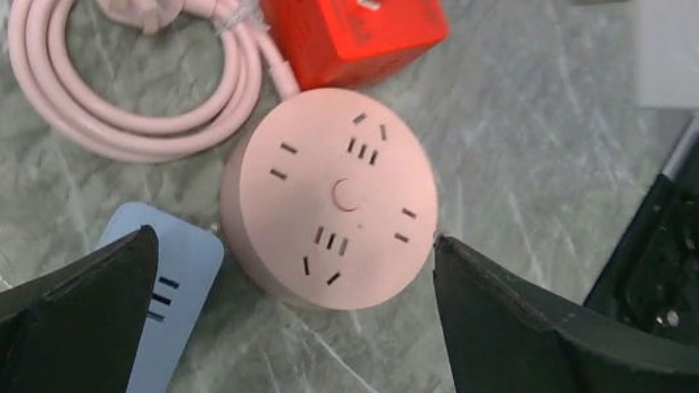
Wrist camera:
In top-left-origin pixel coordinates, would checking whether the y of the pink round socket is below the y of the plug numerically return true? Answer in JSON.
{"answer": "no"}
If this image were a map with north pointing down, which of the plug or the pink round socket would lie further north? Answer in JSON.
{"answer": "the pink round socket"}
